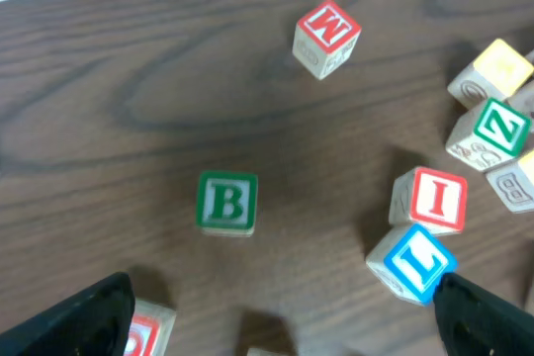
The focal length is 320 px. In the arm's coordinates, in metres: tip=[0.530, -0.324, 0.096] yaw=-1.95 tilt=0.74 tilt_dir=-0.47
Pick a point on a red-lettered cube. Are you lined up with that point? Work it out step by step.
Red-lettered cube: at (429, 196)
Spot straight below the gripper: (264, 281)
Offset right in the picture ≈ 0.087 m
Offset up in the picture ≈ 0.046 m
Picture right, in the arm's axes = (cos(yaw), sin(yaw)) = (cos(-1.95), sin(-1.95)) = (-0.370, -0.929)
Picture up, in the arm's axes = (-sin(yaw), cos(yaw)) = (0.929, -0.370)
Move = offset right · picture right + offset up · picture up = 0.087 · (-0.370, -0.929) + 0.046 · (0.929, -0.370) = (0.011, -0.098) m
New position = tip + move = (0.530, -0.324) + (0.011, -0.098) = (0.541, -0.422) m
Length of the move = √(0.011² + (-0.098)²) = 0.099 m
Lined up (within 0.02 m)? 0.099 ≥ 0.02, so no
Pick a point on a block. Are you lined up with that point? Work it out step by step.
Block: at (409, 260)
Spot straight below the gripper: (264, 281)
Offset right in the picture ≈ 0.073 m
Offset up in the picture ≈ 0.012 m
Picture right, in the arm's axes = (cos(yaw), sin(yaw)) = (cos(-1.95), sin(-1.95)) = (-0.370, -0.929)
Picture up, in the arm's axes = (-sin(yaw), cos(yaw)) = (0.929, -0.370)
Move = offset right · picture right + offset up · picture up = 0.073 · (-0.370, -0.929) + 0.012 · (0.929, -0.370) = (-0.016, -0.072) m
New position = tip + move = (0.530, -0.324) + (-0.016, -0.072) = (0.514, -0.396) m
Length of the move = √((-0.016)² + (-0.072)²) = 0.074 m
Lined up (within 0.02 m)? 0.074 ≥ 0.02, so no
